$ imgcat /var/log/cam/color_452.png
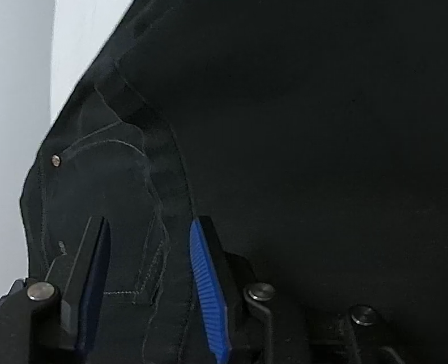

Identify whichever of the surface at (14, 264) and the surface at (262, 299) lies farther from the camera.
The surface at (14, 264)
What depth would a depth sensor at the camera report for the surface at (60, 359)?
About 0.065m
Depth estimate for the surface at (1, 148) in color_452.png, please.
About 1.036m
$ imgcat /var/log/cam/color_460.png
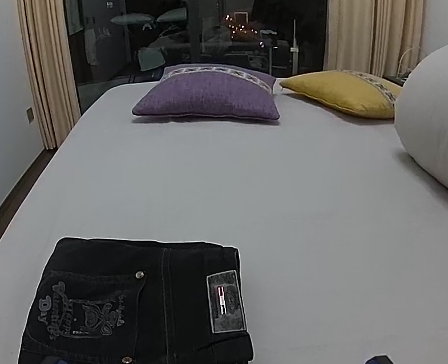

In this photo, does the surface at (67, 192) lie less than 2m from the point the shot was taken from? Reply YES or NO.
YES
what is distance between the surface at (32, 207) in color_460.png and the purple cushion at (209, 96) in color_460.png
About 0.601m
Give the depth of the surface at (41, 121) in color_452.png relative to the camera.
About 1.153m
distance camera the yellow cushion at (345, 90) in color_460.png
About 1.149m
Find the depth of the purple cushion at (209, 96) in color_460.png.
About 1.025m
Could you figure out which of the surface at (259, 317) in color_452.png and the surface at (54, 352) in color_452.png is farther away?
The surface at (259, 317) in color_452.png
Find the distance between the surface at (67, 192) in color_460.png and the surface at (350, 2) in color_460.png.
About 2.708m
